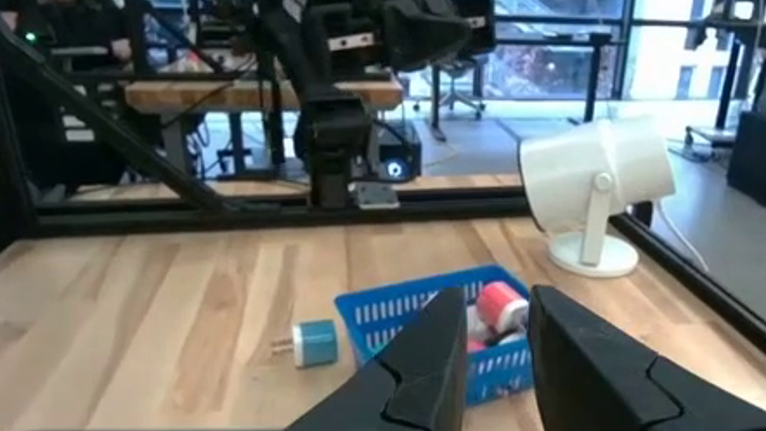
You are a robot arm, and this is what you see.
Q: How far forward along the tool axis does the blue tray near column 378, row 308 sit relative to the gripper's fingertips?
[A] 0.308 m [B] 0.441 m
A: A
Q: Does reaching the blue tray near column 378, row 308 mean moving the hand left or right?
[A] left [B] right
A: A
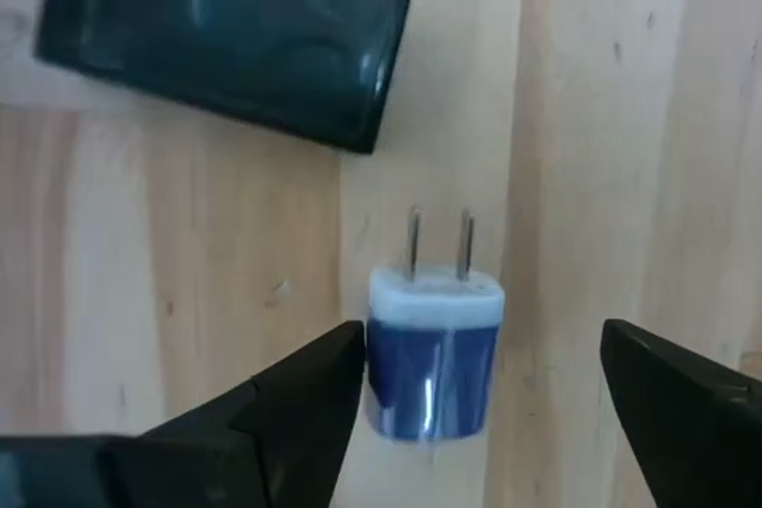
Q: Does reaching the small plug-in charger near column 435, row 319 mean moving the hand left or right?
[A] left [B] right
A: A
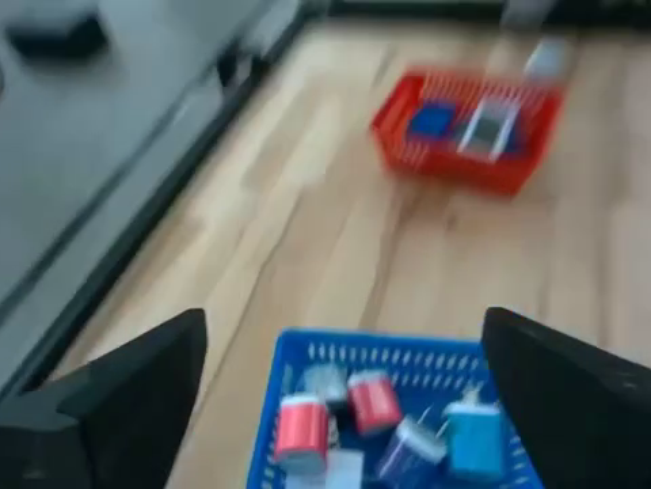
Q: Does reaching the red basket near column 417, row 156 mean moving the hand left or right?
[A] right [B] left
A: A
